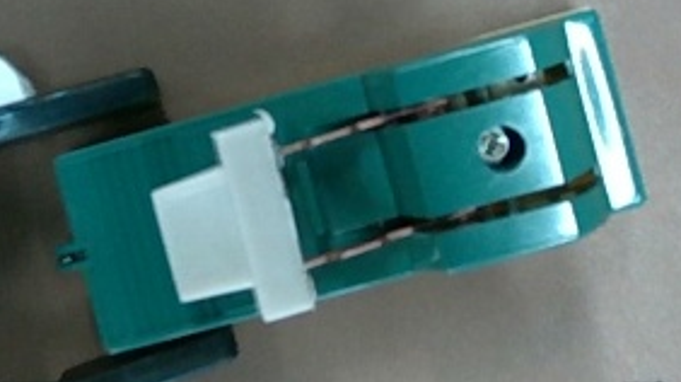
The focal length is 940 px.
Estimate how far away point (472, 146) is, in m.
0.178
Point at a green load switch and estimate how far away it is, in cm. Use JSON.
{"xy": [486, 151], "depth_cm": 18.5}
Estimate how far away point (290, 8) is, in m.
0.225
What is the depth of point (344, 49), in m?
0.225
